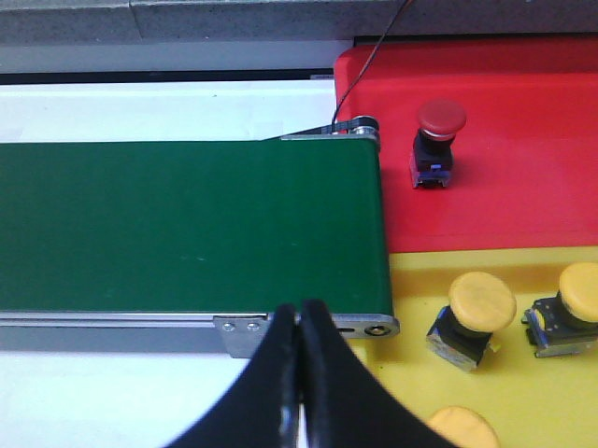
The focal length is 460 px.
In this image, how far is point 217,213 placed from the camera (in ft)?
1.08

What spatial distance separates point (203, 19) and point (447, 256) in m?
0.32

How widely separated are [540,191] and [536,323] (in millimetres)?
144

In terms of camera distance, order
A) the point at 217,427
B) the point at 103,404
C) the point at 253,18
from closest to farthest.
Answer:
the point at 217,427, the point at 103,404, the point at 253,18

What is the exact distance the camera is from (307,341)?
0.09 metres

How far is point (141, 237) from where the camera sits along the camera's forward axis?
12.56 inches

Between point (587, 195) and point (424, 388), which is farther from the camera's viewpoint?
point (587, 195)

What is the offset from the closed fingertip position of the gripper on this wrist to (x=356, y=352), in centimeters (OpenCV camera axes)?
(3.6, 5.9, 18.5)

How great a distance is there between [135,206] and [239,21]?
9.05 inches

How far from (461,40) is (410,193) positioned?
0.608 feet

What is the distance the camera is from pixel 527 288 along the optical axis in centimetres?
34.6

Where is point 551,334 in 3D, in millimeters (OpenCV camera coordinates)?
(162, 77, 294)

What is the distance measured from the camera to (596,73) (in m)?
0.49

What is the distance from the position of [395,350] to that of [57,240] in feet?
0.82

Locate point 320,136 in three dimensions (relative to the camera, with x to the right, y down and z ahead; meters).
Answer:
(0.020, -0.061, 0.365)

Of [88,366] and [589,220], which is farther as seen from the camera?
[589,220]

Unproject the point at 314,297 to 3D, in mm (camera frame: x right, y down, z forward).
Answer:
(11, 52, 285)

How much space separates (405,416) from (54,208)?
0.33 metres

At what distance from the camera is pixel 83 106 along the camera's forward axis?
51.3cm

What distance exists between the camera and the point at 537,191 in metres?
0.40

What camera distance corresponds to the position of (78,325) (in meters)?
0.30

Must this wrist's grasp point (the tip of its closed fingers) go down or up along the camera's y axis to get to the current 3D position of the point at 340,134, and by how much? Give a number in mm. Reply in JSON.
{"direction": "up", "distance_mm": 94}

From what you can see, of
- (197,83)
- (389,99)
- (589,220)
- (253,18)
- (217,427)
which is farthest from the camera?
(197,83)

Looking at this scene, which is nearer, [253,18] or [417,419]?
[417,419]

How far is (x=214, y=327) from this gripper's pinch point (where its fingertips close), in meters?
0.19

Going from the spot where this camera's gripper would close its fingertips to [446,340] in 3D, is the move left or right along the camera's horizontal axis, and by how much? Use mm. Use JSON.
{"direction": "right", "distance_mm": 95}

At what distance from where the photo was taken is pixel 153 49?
507 mm
